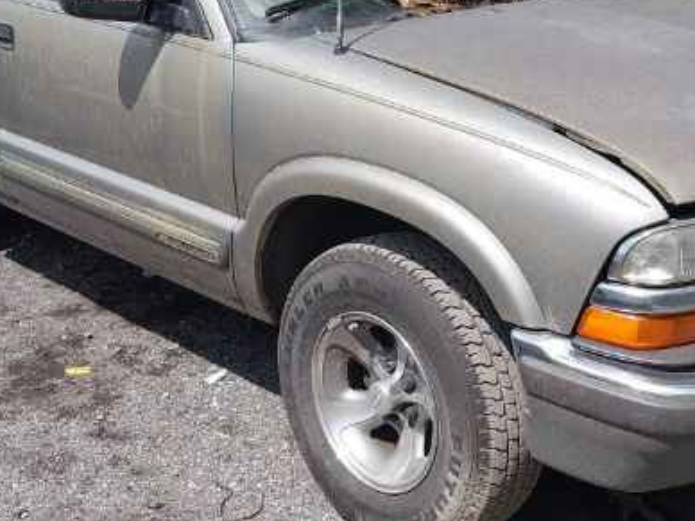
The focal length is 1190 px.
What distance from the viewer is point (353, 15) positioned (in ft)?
11.7

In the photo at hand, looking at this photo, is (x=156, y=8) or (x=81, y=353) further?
(x=81, y=353)

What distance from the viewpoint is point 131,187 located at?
13.0 ft

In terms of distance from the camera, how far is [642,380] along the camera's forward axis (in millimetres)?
2676

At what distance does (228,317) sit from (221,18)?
1692 mm

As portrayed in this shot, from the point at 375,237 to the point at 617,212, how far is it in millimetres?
799

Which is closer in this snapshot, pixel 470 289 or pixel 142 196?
pixel 470 289

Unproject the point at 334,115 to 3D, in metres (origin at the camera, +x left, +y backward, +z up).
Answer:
(0.04, -3.23, 0.39)

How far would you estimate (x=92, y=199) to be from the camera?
4.12 meters

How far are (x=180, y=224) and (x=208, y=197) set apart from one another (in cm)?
16

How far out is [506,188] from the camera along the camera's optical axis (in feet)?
9.24

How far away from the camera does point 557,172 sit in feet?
9.00

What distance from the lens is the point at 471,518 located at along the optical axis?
308 cm

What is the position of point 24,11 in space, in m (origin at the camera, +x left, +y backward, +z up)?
(1.15, -4.25, 0.89)

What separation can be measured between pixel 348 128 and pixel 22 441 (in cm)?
166

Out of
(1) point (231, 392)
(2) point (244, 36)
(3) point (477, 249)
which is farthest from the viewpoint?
(1) point (231, 392)

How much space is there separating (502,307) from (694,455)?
55 cm

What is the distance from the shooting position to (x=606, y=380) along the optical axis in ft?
8.83

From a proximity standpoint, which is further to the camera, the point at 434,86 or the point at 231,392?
the point at 231,392

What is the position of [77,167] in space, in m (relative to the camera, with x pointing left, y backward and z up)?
(0.94, -4.17, 0.33)

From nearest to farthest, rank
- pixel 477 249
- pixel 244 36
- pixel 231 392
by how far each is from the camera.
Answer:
pixel 477 249 → pixel 244 36 → pixel 231 392

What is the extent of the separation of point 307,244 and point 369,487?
76cm

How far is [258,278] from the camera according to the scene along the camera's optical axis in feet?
11.9
